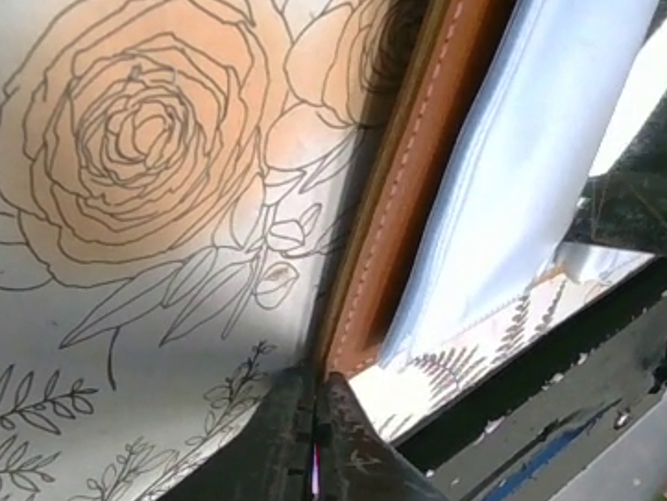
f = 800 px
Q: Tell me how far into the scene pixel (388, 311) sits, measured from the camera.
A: 15.2 centimeters
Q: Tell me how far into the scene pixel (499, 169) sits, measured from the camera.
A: 13.8 centimeters
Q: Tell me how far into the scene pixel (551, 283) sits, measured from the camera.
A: 21.7 centimeters
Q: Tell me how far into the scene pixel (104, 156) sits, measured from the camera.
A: 9.2 centimeters
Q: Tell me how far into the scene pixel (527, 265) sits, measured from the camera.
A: 17.2 centimeters
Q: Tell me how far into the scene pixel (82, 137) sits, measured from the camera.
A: 8.8 centimeters
